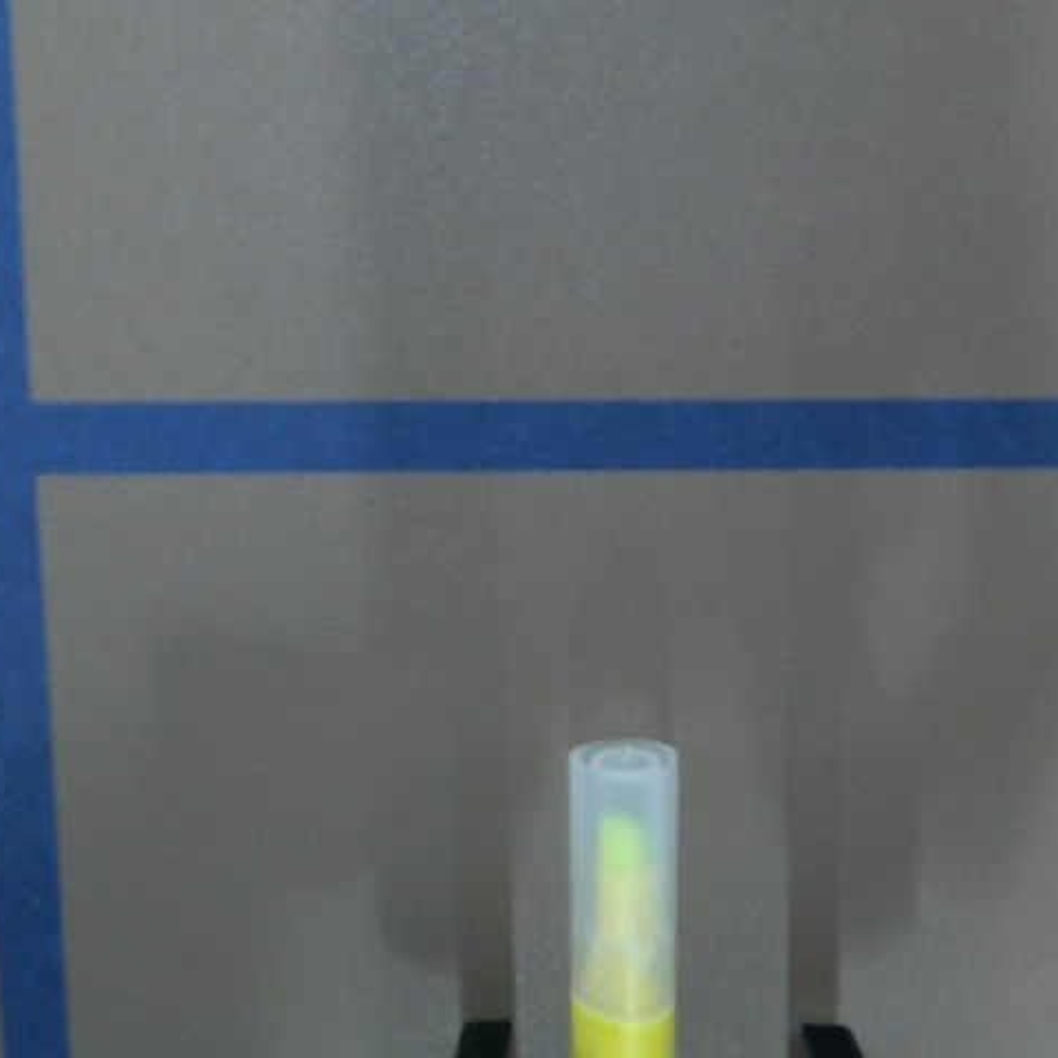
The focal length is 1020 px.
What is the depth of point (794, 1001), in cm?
15.8
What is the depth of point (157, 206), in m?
0.139
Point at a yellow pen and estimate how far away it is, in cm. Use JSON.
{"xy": [620, 781], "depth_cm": 14.3}
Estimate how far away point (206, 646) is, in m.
0.147
